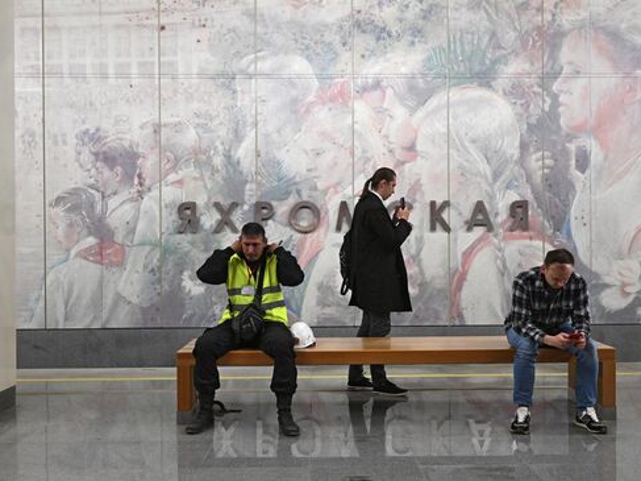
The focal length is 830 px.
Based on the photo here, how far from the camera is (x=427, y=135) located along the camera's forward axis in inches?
390

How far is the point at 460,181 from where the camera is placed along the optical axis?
32.5ft

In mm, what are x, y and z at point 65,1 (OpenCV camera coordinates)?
(-2983, -2783, 9735)

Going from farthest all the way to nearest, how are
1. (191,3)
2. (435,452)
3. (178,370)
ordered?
1. (191,3)
2. (178,370)
3. (435,452)

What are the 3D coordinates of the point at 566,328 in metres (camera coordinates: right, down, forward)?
(1.93, 0.69, 6.52)

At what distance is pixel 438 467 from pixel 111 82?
6.50m

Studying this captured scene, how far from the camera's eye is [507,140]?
32.5 feet

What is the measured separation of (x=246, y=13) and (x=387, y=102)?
1.96 m

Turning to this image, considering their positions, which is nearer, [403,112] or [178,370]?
[178,370]

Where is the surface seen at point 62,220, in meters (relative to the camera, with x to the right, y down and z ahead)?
(-3.03, -0.23, 9.78)

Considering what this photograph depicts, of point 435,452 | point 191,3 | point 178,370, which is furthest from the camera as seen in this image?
point 191,3

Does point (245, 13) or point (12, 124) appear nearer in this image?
point (12, 124)

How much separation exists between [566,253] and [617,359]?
14.3ft

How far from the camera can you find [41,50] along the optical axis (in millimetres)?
9745

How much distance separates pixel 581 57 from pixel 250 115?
401cm

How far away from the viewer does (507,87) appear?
9.93 m

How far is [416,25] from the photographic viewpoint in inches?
390

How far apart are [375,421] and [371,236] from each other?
5.82 ft

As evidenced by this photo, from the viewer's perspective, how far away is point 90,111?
32.2 ft

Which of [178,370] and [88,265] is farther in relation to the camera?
[88,265]

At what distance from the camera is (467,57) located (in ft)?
32.5

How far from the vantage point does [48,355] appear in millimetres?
9744

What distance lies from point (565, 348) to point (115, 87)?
6122mm
